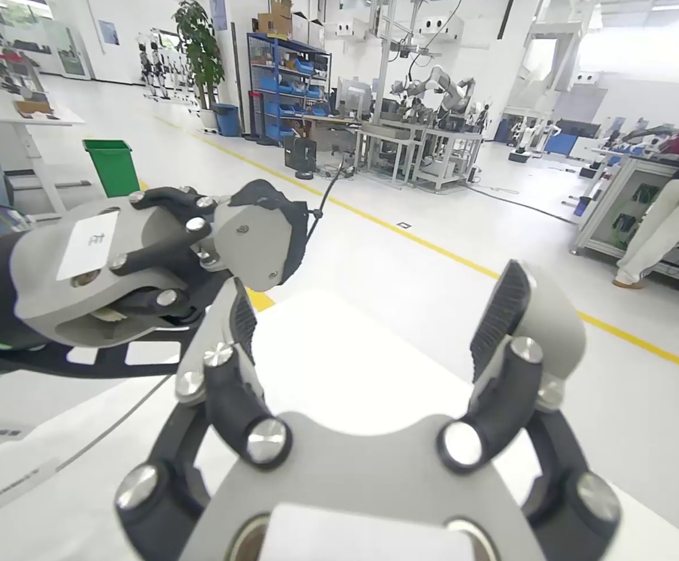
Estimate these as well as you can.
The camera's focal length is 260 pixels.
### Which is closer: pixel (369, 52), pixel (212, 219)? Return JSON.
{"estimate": "pixel (212, 219)"}

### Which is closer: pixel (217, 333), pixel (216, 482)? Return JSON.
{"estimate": "pixel (217, 333)"}

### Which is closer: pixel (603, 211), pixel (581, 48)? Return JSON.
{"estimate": "pixel (603, 211)"}

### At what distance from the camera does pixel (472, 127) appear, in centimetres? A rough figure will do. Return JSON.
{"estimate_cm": 346}

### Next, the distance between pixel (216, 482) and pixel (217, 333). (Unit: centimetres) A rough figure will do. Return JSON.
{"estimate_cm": 30}

